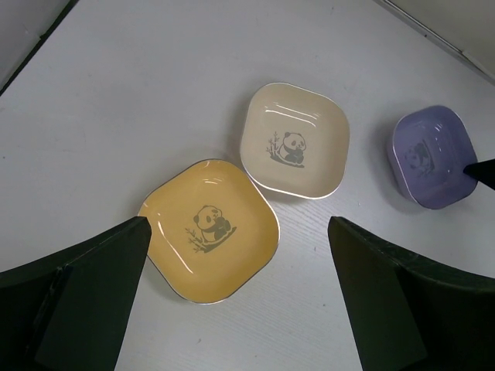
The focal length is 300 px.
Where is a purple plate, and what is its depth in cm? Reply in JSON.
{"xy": [433, 158], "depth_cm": 45.9}
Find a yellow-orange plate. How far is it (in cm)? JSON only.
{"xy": [209, 232], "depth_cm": 35.9}
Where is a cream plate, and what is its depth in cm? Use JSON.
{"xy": [294, 139], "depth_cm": 41.2}
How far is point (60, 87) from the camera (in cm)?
35.0
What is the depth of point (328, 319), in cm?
38.5
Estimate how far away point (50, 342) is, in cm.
7.7
